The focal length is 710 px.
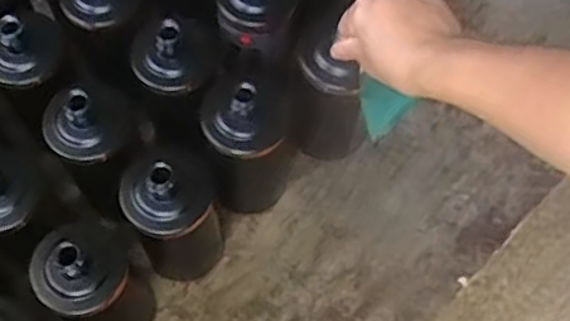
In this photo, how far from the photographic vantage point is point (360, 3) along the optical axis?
1.809 feet

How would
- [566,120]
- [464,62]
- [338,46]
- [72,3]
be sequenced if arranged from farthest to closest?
[72,3]
[338,46]
[464,62]
[566,120]

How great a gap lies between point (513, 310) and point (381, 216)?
217 mm

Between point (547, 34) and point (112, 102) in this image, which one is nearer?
point (112, 102)

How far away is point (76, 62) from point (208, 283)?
0.280m

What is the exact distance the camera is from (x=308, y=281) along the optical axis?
2.517 feet

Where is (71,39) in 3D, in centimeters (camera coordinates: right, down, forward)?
(-23.1, -13.0, 75.5)

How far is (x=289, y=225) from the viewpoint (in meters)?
0.795

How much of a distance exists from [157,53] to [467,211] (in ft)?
1.302

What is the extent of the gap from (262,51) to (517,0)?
398 millimetres

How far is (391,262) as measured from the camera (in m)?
0.776

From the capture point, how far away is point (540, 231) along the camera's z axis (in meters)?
0.916

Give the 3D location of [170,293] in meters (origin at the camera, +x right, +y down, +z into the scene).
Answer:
(-0.124, 0.144, 0.752)

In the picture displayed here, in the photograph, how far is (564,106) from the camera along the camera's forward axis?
1.296 ft

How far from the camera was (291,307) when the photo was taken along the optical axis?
2.472ft

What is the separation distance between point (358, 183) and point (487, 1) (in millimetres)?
319

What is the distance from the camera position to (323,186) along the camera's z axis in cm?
81.4

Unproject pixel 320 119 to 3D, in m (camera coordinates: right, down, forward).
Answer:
(0.039, -0.045, 0.785)

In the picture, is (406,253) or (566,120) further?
(406,253)

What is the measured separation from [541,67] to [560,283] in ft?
1.820

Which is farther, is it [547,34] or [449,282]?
[547,34]

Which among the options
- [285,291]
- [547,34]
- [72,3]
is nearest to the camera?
[72,3]

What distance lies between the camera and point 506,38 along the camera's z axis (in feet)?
3.015
